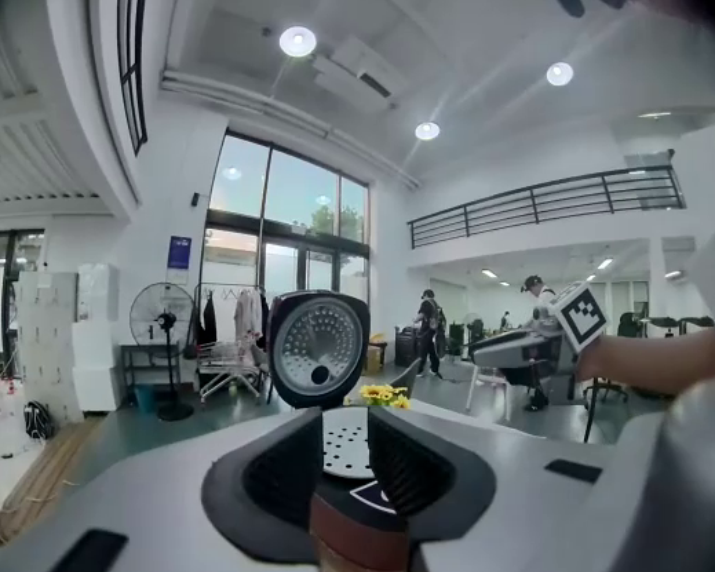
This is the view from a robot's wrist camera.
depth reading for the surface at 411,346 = 13 ft
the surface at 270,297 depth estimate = 11 ft
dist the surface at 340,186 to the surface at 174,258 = 12 ft
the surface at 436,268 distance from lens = 18 ft
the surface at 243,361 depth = 8 ft
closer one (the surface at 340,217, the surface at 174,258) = the surface at 174,258
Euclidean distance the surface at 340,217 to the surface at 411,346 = 10 ft
